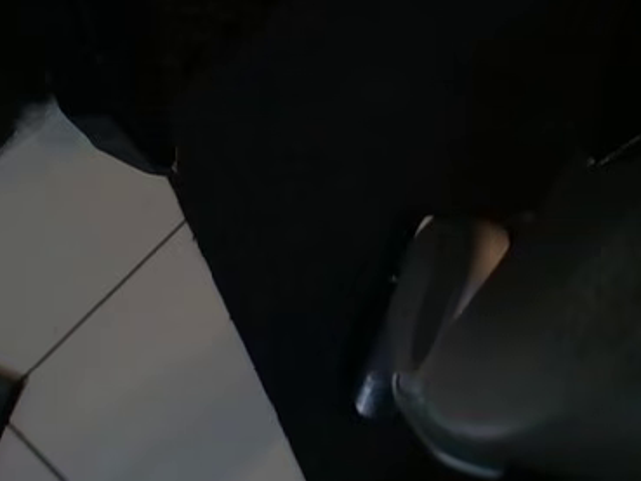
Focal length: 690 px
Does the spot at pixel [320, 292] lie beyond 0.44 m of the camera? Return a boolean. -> True
